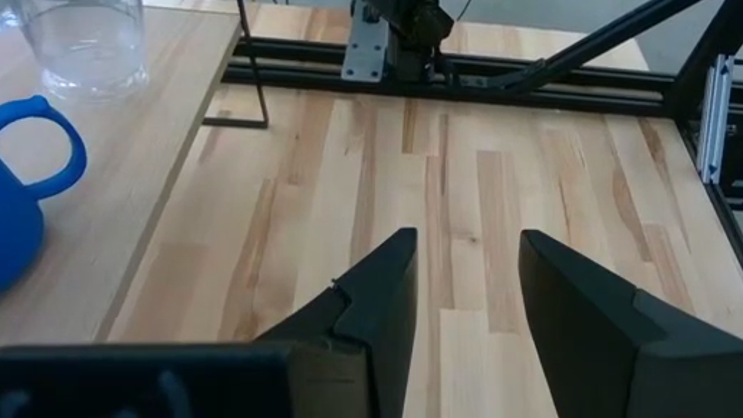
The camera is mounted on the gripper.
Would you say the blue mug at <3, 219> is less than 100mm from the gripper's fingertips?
no
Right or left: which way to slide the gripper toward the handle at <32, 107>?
Should be left.
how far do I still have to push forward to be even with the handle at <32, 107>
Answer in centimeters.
Approximately 13.1cm.
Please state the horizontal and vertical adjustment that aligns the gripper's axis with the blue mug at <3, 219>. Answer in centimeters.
Move 22.2cm to the left and 4.7cm down.
